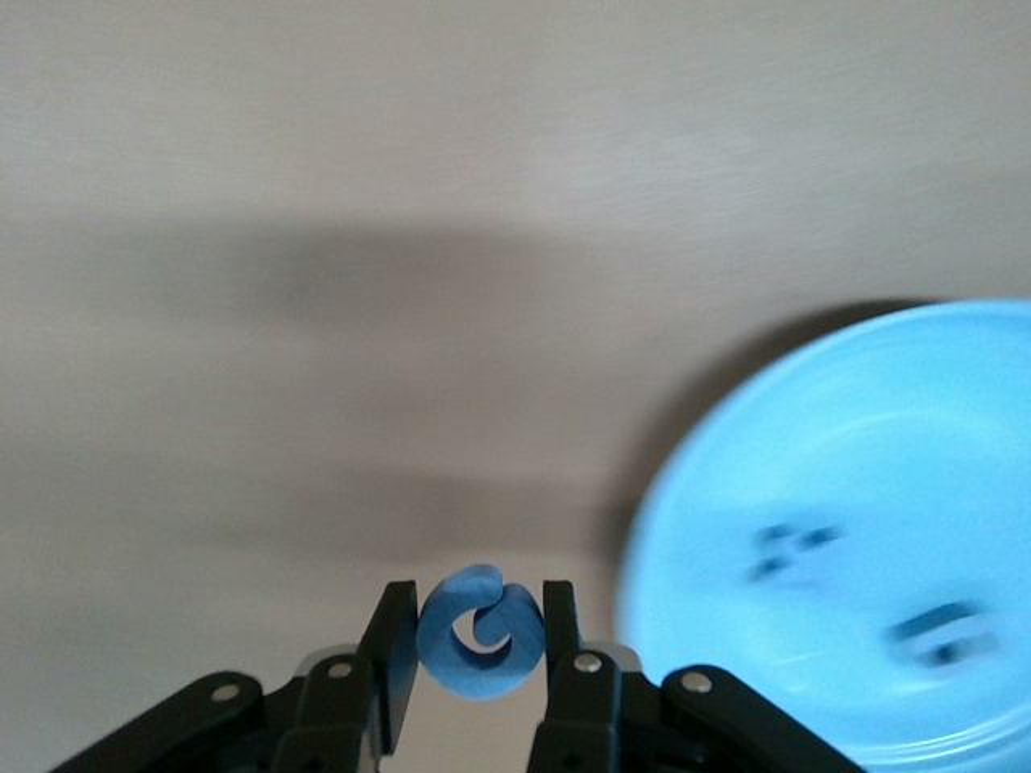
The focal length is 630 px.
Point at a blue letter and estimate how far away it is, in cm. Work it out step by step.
Pixel: (477, 632)
Opposite edges: (434, 679), (526, 588)
Apparent span = sqrt((526 - 434)^2 + (679 - 588)^2) = 129 px
Actual span: about 2.9 cm
Depth = focal length * actual span / apparent span = 630 * 2.9 / 129 = 14.2 cm
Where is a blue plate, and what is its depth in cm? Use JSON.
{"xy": [838, 532], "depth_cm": 21.8}
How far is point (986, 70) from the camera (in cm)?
18.3
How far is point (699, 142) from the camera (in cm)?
19.2
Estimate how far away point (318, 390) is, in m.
0.22
